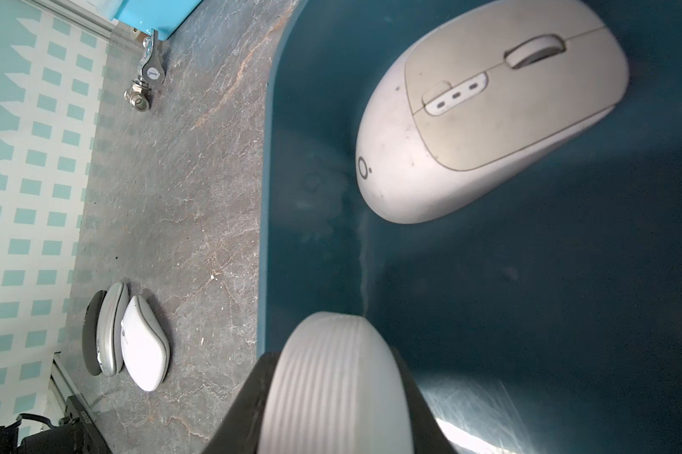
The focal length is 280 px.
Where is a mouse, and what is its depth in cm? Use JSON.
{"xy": [145, 344], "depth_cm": 28.9}
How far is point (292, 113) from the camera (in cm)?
13.6
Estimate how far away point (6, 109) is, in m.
0.590
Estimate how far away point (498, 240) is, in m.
0.120
